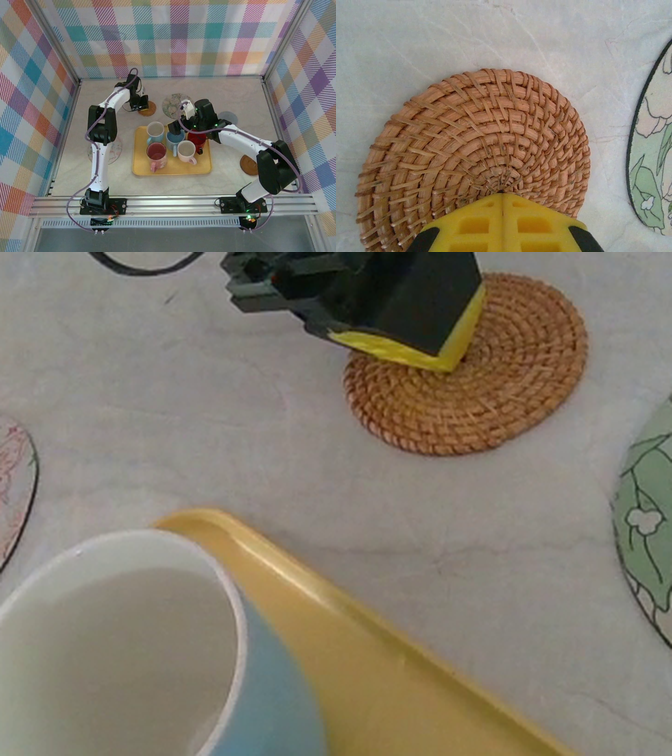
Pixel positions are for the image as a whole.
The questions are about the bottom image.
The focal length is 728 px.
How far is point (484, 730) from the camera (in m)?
0.244
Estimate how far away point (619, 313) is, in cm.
31.5
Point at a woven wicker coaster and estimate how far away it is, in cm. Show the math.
Location: (499, 374)
Edge pixels: (370, 432), (578, 312)
Apparent span = √((578 - 370)² + (432 - 312)²) = 240 px
Actual span ≈ 10.5 cm
Distance from the camera = focal length · actual span / apparent span = 728 · 10.5 / 240 = 31.9 cm
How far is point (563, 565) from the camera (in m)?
0.268
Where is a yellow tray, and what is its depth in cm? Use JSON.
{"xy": [488, 752], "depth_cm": 24.0}
